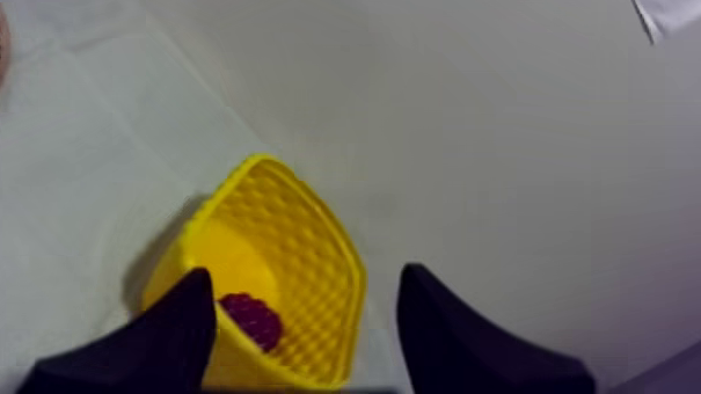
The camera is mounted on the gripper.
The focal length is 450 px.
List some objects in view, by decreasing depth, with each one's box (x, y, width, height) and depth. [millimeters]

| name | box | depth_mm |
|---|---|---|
| yellow plastic basket | [143, 154, 223, 235] | 500 |
| dark red raspberry | [219, 293, 64, 59] | 416 |

